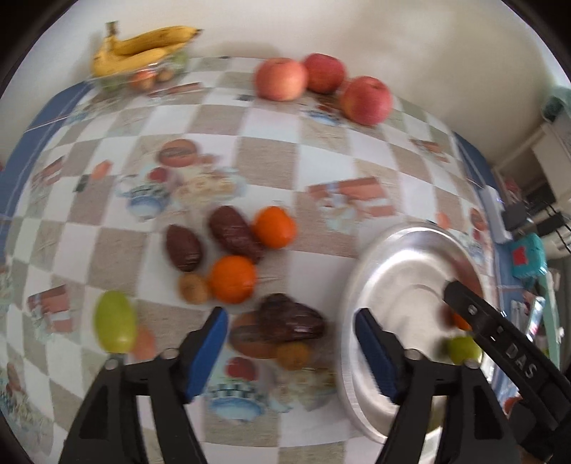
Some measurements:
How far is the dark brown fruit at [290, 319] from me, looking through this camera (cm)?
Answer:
About 14 cm.
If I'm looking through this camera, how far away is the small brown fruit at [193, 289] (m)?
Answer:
About 0.14 m.
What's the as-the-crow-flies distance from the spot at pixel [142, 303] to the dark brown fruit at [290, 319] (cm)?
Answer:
About 12 cm.
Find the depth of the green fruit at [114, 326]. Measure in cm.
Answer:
About 11 cm.
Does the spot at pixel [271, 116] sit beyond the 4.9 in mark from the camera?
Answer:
Yes.
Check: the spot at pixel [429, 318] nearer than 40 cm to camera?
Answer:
Yes.
